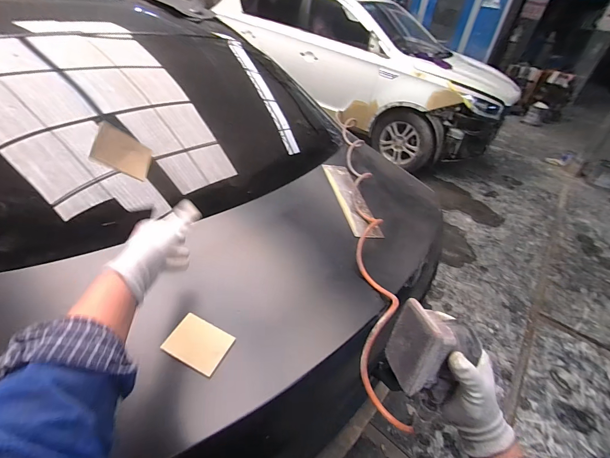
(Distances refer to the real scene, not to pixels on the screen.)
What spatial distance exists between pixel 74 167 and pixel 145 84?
1135 millimetres

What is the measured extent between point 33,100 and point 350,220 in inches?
86.66

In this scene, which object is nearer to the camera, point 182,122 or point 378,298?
point 378,298

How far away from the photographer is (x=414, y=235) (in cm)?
85.8

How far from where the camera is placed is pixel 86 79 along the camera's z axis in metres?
2.28

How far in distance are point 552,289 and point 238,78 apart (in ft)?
9.12

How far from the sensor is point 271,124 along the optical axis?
2.47m

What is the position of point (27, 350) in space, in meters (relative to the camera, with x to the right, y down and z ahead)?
(-0.260, 0.114, 0.283)

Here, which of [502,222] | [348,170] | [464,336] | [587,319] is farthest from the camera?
[502,222]

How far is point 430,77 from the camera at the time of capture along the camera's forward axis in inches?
98.33

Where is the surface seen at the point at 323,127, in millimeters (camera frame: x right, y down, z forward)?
(79, -426, 1310)

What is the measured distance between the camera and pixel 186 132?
2.33 metres

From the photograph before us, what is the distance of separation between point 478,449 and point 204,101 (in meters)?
2.85

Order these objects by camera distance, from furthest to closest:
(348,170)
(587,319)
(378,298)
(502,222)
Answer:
(502,222)
(587,319)
(348,170)
(378,298)

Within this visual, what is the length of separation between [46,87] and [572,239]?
372.2 centimetres

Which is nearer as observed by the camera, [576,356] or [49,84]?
[576,356]

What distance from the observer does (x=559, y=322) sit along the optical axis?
6.574 ft

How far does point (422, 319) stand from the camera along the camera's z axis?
13.75 inches

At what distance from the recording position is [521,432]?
1.57 m

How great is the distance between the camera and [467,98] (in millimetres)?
2468

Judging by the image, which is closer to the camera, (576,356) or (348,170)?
(348,170)

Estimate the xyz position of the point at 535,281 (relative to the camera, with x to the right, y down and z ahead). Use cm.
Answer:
(158.2, 36.2, 208.2)

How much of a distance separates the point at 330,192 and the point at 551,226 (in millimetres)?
2169
